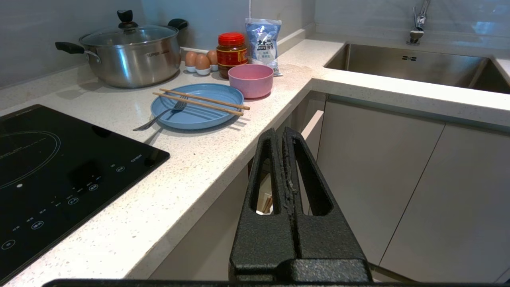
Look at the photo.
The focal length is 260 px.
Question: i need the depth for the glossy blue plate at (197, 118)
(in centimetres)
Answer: 55.6 cm

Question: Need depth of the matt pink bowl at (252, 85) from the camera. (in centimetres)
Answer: 61.5 cm

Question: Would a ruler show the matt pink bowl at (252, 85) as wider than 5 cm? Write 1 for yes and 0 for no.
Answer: 1

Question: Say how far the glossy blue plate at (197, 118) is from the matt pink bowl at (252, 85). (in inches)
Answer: 6.2 in

